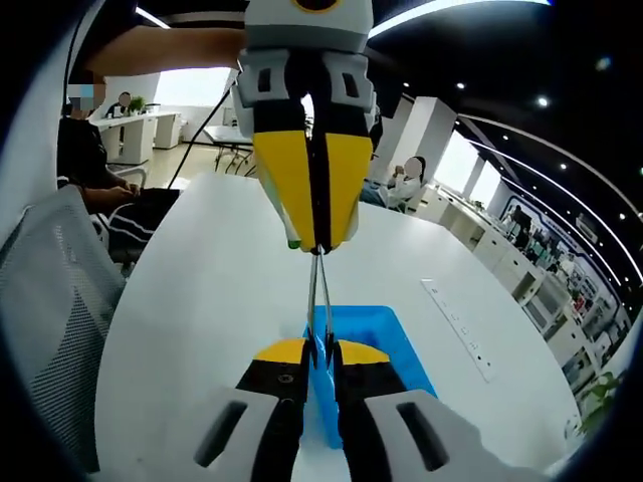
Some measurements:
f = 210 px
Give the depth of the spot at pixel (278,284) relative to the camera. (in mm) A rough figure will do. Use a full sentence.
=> The spot at pixel (278,284) has a depth from the camera of 315 mm.
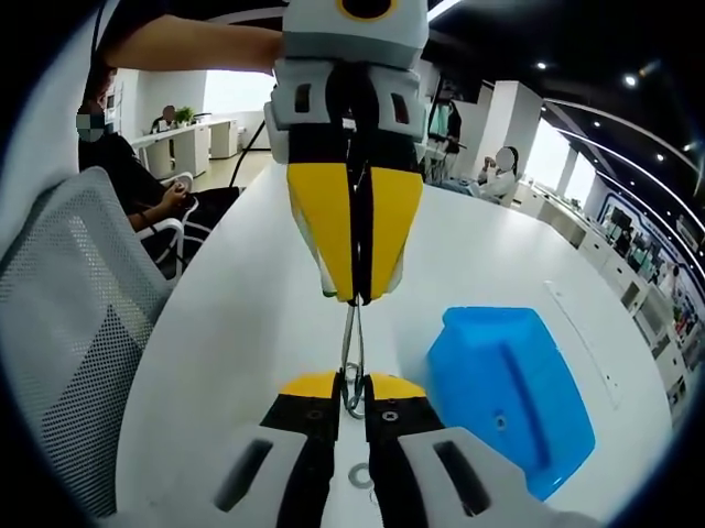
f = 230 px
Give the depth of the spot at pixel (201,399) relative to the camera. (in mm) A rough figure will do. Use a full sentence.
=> The spot at pixel (201,399) has a depth from the camera of 119 mm.
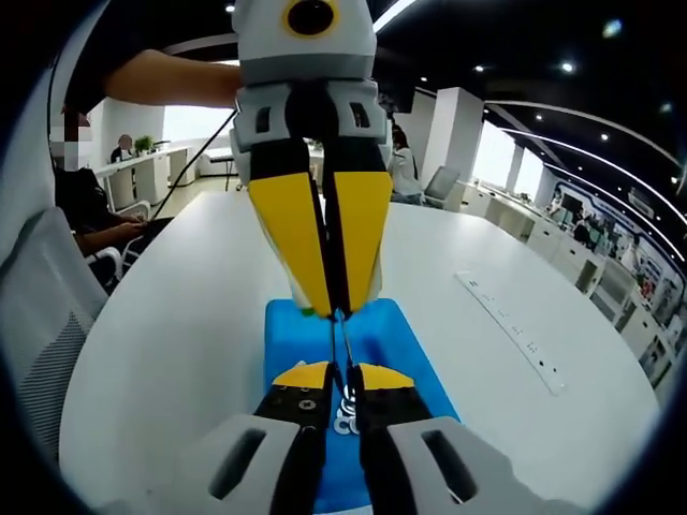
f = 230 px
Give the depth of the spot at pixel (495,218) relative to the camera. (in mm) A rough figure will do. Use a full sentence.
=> The spot at pixel (495,218) has a depth from the camera of 2504 mm.
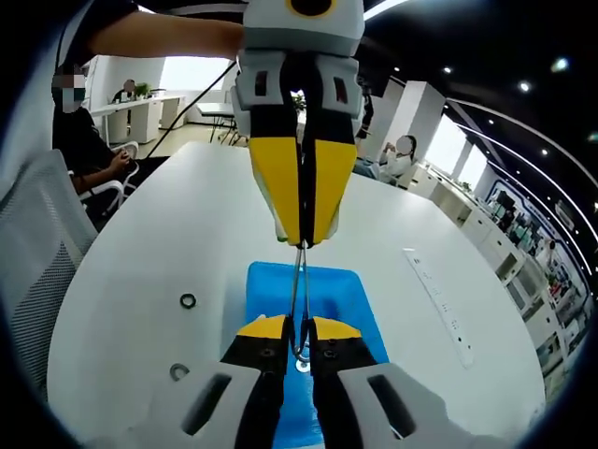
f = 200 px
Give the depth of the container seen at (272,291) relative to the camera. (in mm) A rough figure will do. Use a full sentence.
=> The container seen at (272,291) has a depth from the camera of 207 mm.
